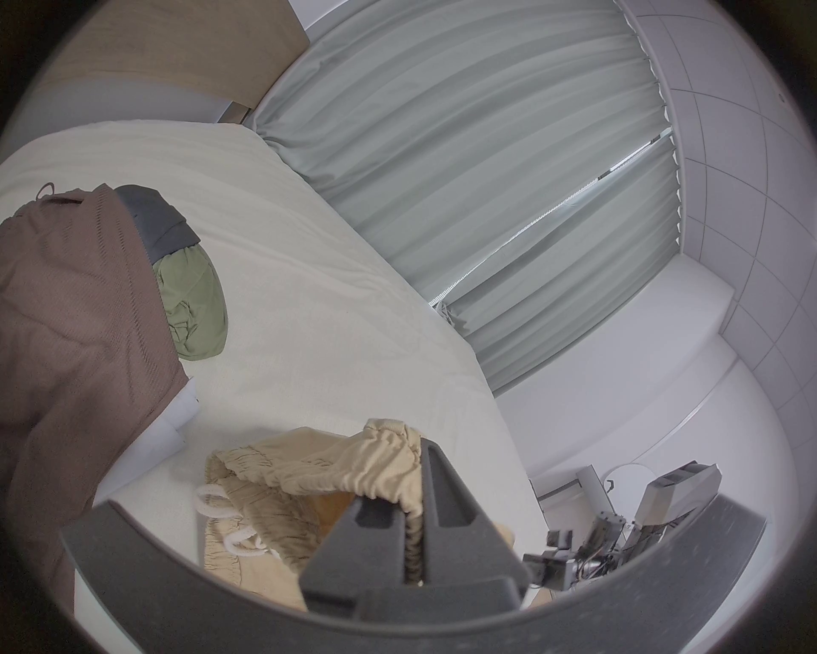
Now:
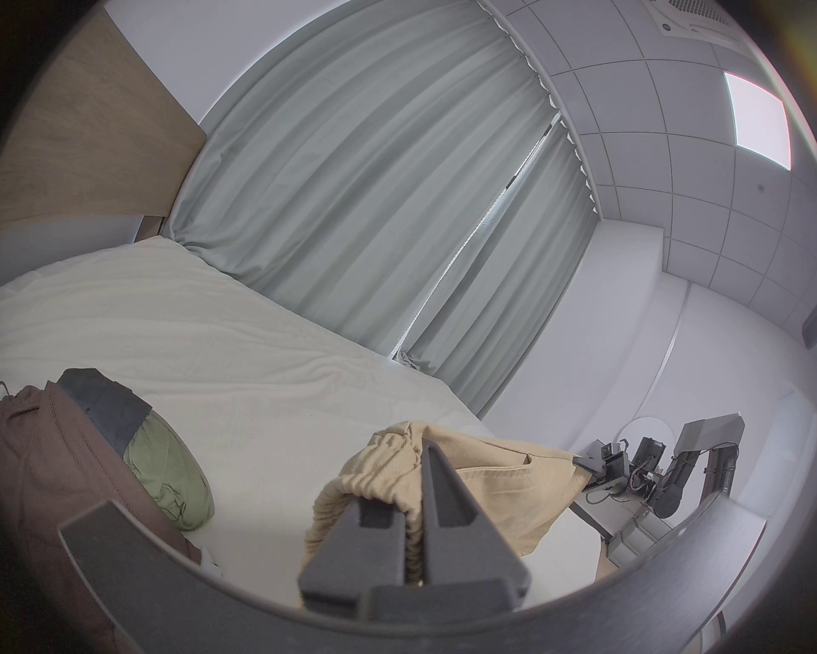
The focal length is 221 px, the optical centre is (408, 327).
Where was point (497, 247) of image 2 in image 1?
[571, 233]
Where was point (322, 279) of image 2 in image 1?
[390, 206]
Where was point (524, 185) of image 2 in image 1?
[616, 182]
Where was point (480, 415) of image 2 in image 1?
[495, 393]
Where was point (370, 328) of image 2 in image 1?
[421, 269]
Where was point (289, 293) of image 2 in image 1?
[354, 209]
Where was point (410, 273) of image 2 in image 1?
[478, 227]
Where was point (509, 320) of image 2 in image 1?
[557, 312]
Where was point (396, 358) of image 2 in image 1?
[436, 307]
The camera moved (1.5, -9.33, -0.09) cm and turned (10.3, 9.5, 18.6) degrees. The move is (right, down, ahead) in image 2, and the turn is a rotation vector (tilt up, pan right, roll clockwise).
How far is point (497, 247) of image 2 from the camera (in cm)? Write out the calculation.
In image 1: (571, 233)
Lens distortion: too large to triangulate
Estimated depth ~ 139.8 cm
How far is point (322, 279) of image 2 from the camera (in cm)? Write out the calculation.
In image 1: (390, 206)
Lens distortion: too large to triangulate
Estimated depth ~ 106.4 cm
